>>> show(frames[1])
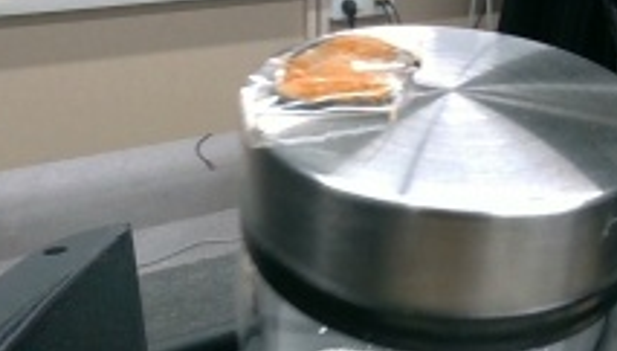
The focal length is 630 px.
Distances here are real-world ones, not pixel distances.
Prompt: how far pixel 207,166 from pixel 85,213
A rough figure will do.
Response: about 0.4 metres

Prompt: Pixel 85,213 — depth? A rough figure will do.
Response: about 2.0 metres

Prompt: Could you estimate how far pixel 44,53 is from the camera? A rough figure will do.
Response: about 1.4 metres

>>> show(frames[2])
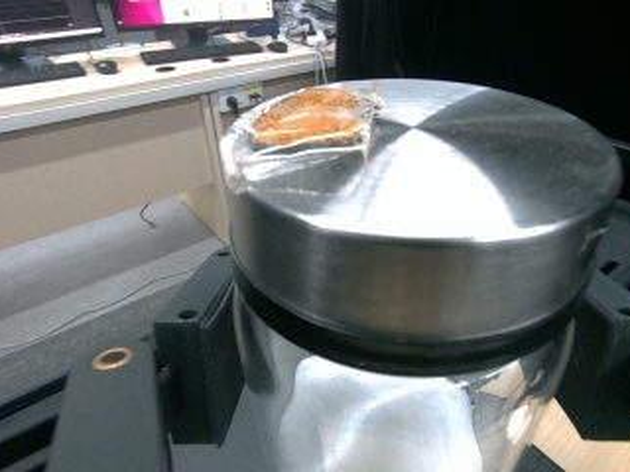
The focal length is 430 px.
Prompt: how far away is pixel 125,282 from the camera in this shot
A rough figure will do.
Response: about 1.8 metres

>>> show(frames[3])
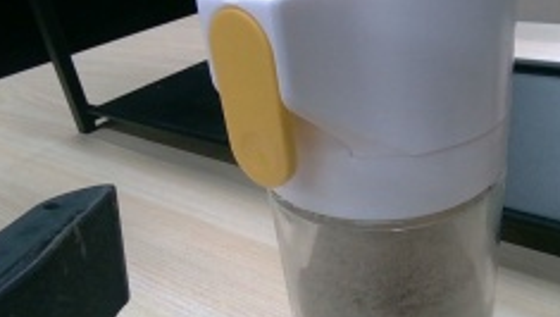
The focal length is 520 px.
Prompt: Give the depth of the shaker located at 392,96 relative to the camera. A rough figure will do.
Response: about 0.1 metres

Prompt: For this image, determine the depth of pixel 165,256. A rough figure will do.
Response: about 0.3 metres

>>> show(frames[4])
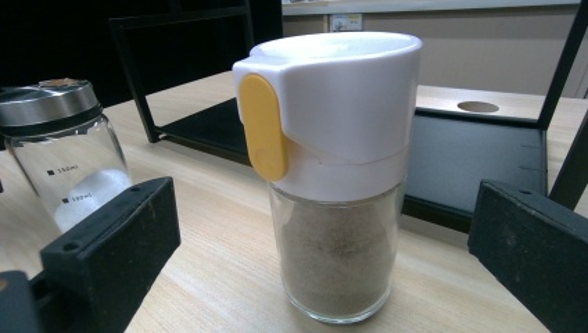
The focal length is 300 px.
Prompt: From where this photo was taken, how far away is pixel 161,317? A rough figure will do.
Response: about 0.2 metres

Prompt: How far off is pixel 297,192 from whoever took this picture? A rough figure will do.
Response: about 0.1 metres

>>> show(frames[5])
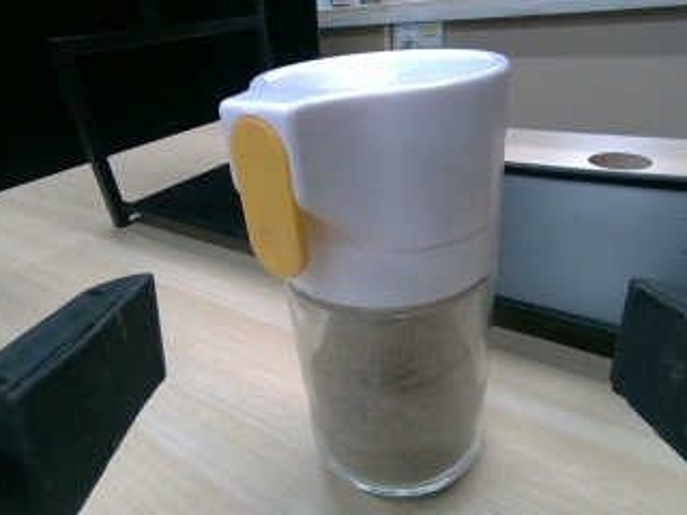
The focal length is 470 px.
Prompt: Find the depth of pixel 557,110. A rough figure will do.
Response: about 1.6 metres

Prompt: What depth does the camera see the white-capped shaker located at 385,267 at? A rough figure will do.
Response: about 0.1 metres

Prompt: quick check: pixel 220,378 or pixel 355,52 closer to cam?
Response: pixel 220,378

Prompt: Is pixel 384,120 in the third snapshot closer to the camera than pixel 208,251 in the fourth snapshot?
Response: yes

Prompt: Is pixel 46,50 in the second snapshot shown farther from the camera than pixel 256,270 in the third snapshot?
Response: yes

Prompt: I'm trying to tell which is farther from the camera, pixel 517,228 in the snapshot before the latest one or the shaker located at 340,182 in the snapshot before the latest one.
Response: the shaker located at 340,182 in the snapshot before the latest one

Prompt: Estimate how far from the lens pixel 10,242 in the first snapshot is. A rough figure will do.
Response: about 1.8 metres

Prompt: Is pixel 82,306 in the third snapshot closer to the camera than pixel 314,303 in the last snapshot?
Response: yes

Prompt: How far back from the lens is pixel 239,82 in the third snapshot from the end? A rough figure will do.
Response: about 0.1 metres

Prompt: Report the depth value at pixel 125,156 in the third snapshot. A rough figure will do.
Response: about 0.4 metres

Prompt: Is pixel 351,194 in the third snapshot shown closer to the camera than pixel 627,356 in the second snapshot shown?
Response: no

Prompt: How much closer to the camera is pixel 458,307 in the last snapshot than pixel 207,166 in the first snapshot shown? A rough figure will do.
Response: 2.1 metres

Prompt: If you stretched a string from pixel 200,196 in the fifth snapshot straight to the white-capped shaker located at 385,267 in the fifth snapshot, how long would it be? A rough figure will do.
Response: about 0.4 metres

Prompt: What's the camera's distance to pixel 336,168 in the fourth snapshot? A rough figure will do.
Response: about 0.1 metres

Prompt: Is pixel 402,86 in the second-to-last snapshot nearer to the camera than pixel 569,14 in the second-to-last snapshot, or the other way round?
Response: pixel 402,86 in the second-to-last snapshot

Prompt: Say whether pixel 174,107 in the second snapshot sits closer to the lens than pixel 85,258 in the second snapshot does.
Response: yes

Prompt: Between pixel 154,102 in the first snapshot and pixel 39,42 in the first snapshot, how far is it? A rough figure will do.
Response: about 0.3 metres

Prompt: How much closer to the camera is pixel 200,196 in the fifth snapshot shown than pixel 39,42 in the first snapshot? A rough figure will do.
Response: 1.0 metres

